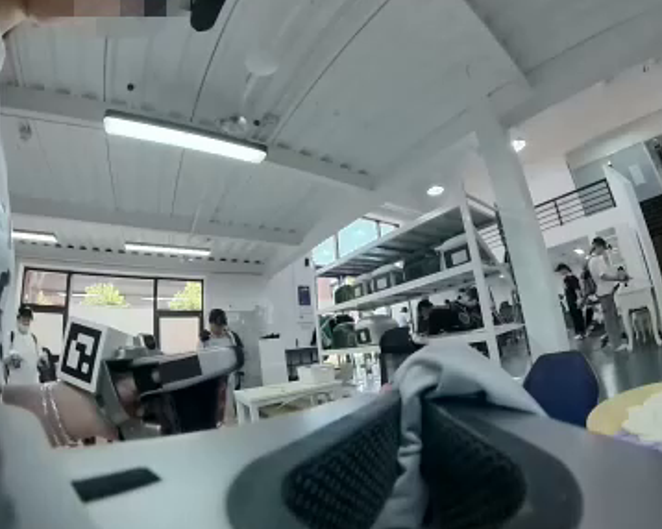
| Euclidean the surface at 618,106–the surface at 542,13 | 21.6 ft |
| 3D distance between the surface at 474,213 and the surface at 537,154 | 22.0 ft |
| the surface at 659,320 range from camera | 6.0 ft |
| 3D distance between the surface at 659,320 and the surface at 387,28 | 13.8 ft |
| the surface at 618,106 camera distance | 12.7 ft |
